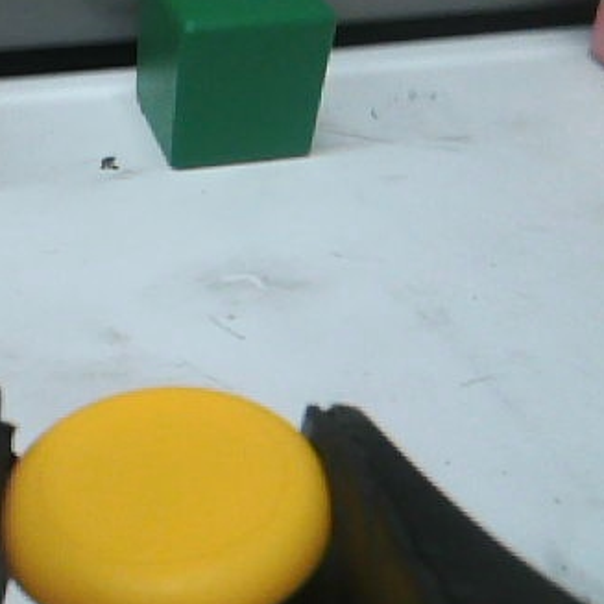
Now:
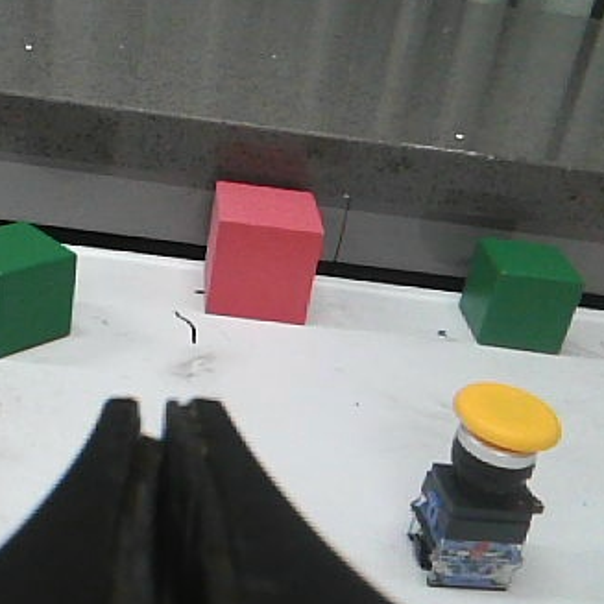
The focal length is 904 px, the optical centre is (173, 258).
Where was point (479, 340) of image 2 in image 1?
[173, 162]
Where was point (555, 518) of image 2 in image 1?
hidden
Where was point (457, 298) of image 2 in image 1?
[131, 81]
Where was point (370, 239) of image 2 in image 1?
out of view
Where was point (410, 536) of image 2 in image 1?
out of view
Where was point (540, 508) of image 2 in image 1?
out of view
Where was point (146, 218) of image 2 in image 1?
out of view
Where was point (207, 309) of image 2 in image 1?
out of view
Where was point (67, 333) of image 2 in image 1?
out of view
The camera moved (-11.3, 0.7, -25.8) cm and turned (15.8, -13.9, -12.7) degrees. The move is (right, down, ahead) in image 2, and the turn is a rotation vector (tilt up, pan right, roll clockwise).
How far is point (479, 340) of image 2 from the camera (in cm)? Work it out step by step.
In image 1: (173, 162)
Lens distortion: small
Corrected for the turn = (173, 162) rotated by (-15.8, 13.9, 12.7) degrees = (391, 441)
Parallax in y = 441 - 340 = 101 px
Pixels from centre = 441 - 258 = 183 px
Depth = (focal length * move down - pixels from centre * move ahead) / parallax = (904 * 0.7 - 183 * (-25.8)) / 101 = (632.8 - (-4721.4)) / 101 = 5354.2 / 101 = 53.0 cm
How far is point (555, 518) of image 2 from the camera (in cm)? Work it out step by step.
In image 1: hidden, so can't triangulate
Depth by eye ~ 40.0 cm
